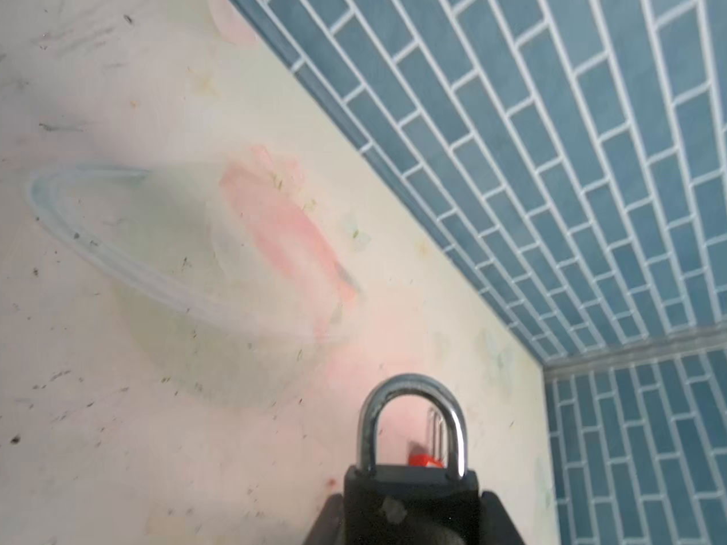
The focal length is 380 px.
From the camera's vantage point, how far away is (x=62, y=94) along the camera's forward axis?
0.28 m

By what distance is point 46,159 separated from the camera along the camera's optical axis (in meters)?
0.26

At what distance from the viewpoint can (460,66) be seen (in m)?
0.45

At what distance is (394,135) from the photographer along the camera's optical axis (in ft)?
1.74

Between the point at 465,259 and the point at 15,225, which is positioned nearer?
the point at 15,225

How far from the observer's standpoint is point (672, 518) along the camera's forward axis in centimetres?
56.7

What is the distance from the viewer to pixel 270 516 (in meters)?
0.28

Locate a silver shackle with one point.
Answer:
[412, 424]

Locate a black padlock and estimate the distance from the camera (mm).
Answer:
(412, 512), 81 mm

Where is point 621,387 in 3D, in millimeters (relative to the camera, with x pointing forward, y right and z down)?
(734, 538, 225)

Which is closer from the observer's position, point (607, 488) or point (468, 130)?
point (468, 130)

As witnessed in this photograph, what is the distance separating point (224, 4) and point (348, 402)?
1.275 ft

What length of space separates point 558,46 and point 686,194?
27.9cm

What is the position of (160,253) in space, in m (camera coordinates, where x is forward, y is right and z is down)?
(0.286, -0.138, -0.011)

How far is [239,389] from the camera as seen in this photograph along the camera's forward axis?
0.29 metres

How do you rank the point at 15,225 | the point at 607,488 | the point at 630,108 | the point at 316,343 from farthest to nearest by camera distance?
the point at 607,488 > the point at 630,108 > the point at 316,343 > the point at 15,225

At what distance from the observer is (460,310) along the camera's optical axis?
594 mm

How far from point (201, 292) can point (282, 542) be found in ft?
0.59

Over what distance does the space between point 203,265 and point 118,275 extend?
56 mm
